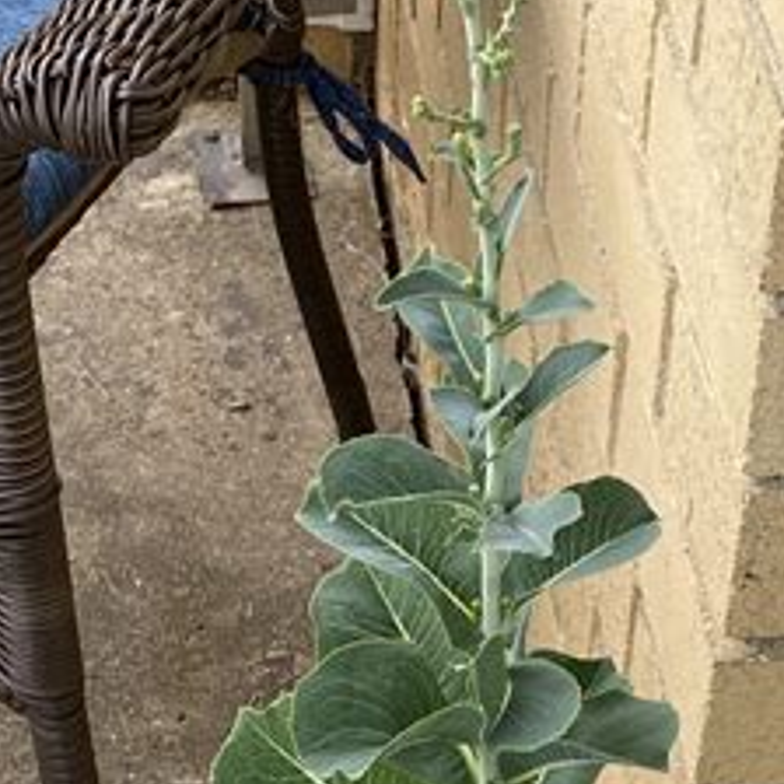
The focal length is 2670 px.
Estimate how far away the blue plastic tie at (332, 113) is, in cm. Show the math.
Opposite edges: (276, 58), (418, 180)
Actual size ≈ 14.0 cm
Apparent size = √((418 - 276)² + (180 - 58)²) = 187 px
Distance from the camera = focal length · actual size / apparent size = 2670 · 14.0 / 187 = 199.9 cm
